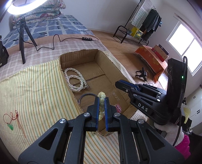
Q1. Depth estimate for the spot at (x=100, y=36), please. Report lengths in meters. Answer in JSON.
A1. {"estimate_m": 1.438}

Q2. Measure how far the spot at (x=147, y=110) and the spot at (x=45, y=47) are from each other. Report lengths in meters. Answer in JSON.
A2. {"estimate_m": 0.444}

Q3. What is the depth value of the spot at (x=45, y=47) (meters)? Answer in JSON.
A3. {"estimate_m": 0.285}

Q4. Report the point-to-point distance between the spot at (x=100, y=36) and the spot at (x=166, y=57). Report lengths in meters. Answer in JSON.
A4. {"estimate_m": 1.519}

